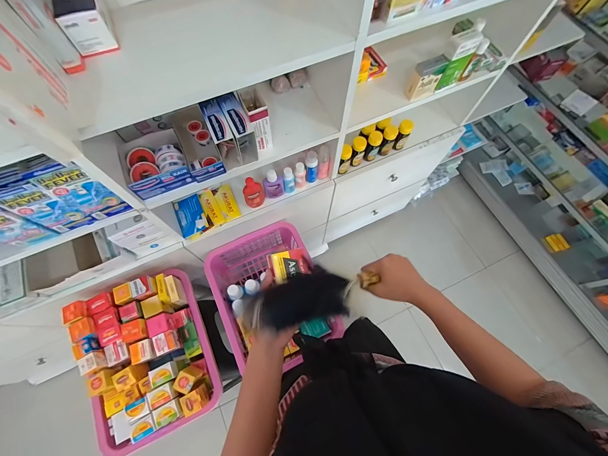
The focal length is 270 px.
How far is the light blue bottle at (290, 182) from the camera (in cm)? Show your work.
Endpoints: (288, 166), (290, 193)
Real size: about 7.8 cm
Size in pixels = sqrt((290 - 288)^2 + (193 - 166)^2) = 27 px
Distance = focal length * real size / size in pixels = 270 * 7.8 / 27 = 78.0 cm
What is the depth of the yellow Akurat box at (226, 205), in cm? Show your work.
Endpoints: (220, 186), (233, 219)
Real size: about 10.7 cm
Size in pixels = sqrt((233 - 220)^2 + (219 - 186)^2) = 35 px
Distance = focal length * real size / size in pixels = 270 * 10.7 / 35 = 82.5 cm
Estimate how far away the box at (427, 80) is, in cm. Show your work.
Endpoints: (438, 55), (413, 101)
Real size: about 12.6 cm
Size in pixels = sqrt((438 - 413)^2 + (101 - 55)^2) = 52 px
Distance = focal length * real size / size in pixels = 270 * 12.6 / 52 = 65.4 cm
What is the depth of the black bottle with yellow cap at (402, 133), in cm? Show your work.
Endpoints: (410, 119), (395, 150)
Real size: about 10.7 cm
Size in pixels = sqrt((410 - 395)^2 + (150 - 119)^2) = 34 px
Distance = focal length * real size / size in pixels = 270 * 10.7 / 34 = 85.0 cm
